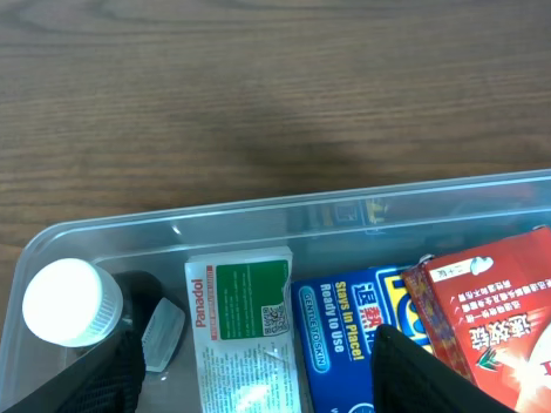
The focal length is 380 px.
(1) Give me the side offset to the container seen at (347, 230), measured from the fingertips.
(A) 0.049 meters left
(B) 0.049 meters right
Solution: B
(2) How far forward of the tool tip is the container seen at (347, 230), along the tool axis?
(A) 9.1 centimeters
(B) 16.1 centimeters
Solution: A
